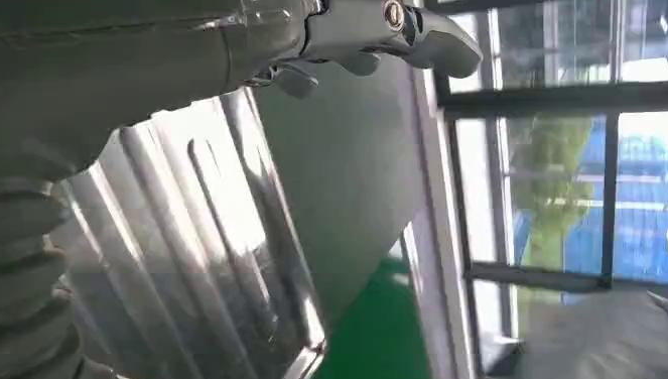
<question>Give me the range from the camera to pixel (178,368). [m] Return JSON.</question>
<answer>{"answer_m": 0.316}</answer>
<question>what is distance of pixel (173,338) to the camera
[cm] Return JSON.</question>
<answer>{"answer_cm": 31.2}</answer>
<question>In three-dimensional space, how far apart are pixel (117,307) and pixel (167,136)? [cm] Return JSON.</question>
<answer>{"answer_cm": 11.4}</answer>
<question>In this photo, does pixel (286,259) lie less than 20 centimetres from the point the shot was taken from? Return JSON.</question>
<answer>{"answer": false}</answer>
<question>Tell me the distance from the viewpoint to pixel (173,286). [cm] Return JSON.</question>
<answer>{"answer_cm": 31.1}</answer>
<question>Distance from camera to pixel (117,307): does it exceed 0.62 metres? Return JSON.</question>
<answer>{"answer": false}</answer>
